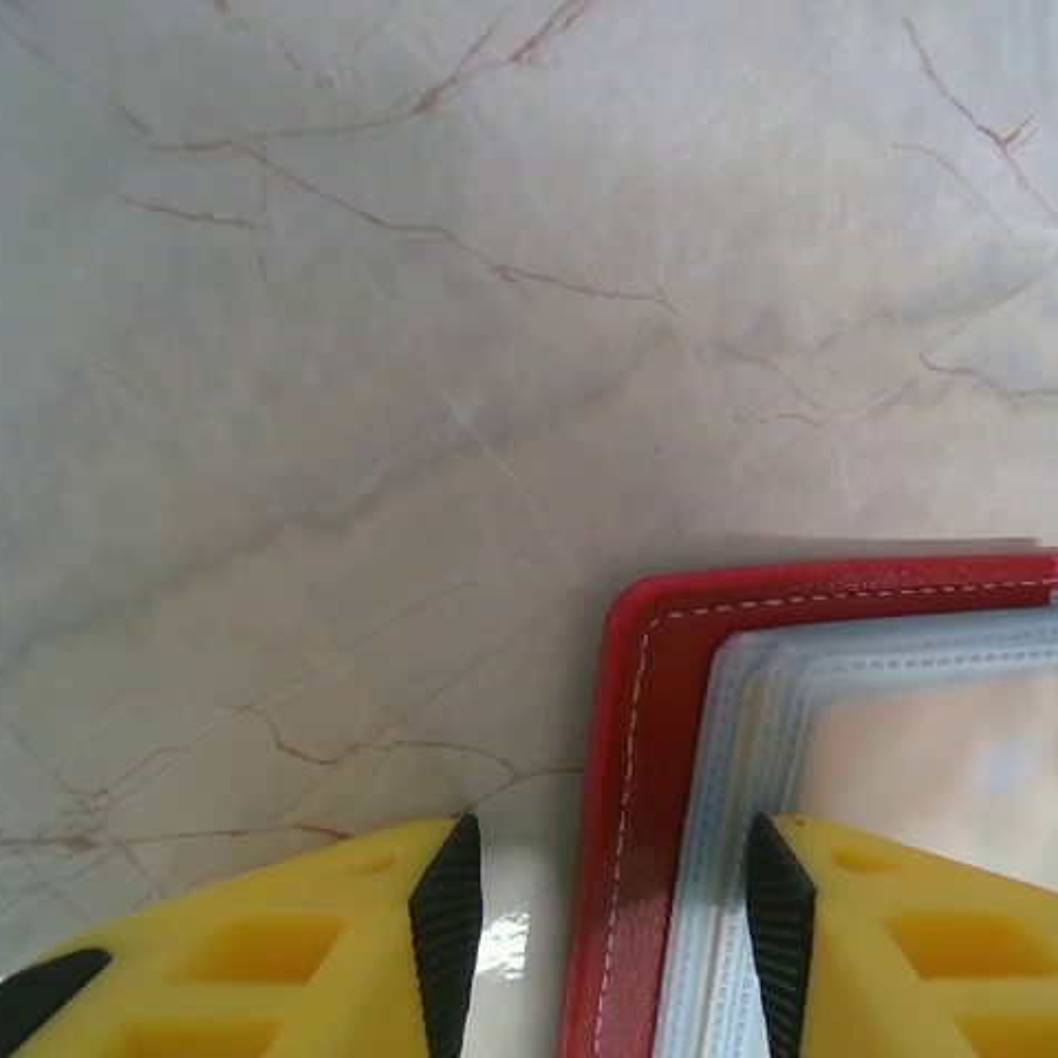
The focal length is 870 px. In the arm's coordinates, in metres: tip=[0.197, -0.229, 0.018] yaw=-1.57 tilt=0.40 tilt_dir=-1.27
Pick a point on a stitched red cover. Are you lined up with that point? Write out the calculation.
Stitched red cover: pixel (666, 627)
Spot straight below the gripper: (612, 856)
Offset right in the picture ≈ 0.006 m
Offset up in the picture ≈ 0.027 m
Picture right, in the arm's axes = (cos(yaw), sin(yaw)) = (cos(-1.57), sin(-1.57)) = (0.001, -1.000)
Picture up, in the arm's axes = (-sin(yaw), cos(yaw)) = (1.000, 0.001)
Move = offset right × picture right + offset up × picture up = 0.006 × (0.001, -1.000) + 0.027 × (1.000, 0.001) = (0.027, -0.006) m
Target = tip + move = (0.197, -0.229) + (0.027, -0.006) = (0.224, -0.235) m
Length of the move = √(0.027² + (-0.006)²) = 0.028 m
Lined up (within 0.02 m)? 0.028 ≥ 0.02, so no
